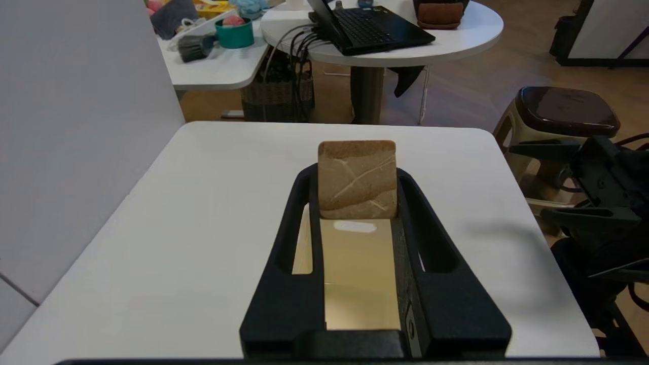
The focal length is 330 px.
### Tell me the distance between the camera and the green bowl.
94.9 centimetres.

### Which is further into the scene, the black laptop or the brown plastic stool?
The brown plastic stool.

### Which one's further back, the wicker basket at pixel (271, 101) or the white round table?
The wicker basket.

